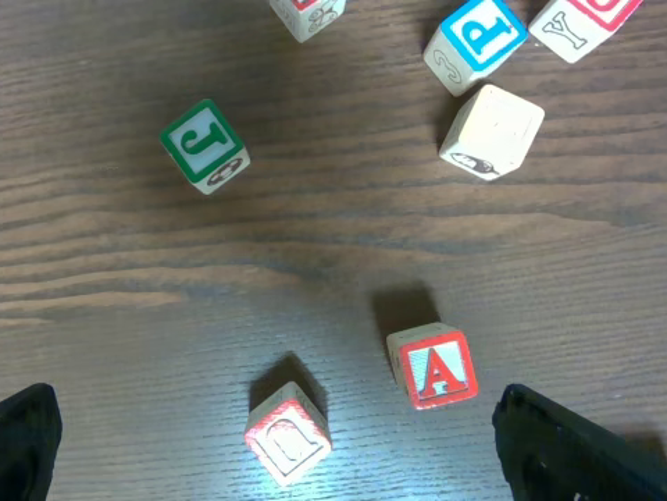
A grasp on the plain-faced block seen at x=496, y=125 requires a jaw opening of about 3 centimeters.
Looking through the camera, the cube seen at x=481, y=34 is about 20 centimeters away.
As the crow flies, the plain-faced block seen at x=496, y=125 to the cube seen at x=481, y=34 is 4 centimeters.
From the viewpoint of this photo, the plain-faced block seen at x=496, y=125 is 20 centimeters away.
